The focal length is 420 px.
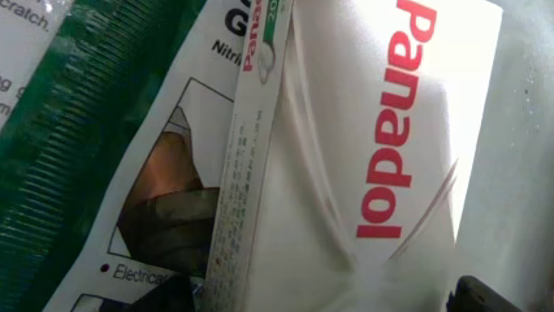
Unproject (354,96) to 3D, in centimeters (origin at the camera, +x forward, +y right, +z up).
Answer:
(7.6, 1.4, 1.1)

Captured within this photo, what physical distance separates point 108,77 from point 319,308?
60 mm

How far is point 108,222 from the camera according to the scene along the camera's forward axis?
8.8 cm

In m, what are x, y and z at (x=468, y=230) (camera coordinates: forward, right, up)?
(0.144, 0.068, -0.026)

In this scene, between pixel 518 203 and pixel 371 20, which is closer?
pixel 371 20

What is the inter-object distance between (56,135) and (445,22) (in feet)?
0.256

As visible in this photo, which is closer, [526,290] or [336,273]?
[336,273]

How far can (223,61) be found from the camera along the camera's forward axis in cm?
9.4

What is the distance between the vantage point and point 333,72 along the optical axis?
0.075 metres

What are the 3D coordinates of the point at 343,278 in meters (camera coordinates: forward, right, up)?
(0.079, 0.013, -0.023)

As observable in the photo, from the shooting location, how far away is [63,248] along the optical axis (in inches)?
3.32

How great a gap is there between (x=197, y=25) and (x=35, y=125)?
3.6 centimetres

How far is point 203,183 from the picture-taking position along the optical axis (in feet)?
0.308

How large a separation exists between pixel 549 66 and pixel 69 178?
0.167 meters

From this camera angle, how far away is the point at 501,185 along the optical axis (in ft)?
0.495

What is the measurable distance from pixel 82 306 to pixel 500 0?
0.154 metres

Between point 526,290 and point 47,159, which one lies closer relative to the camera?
point 47,159

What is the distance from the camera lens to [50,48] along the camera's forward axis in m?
0.080

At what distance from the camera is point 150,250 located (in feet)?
0.300

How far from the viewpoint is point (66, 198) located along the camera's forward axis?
84 mm
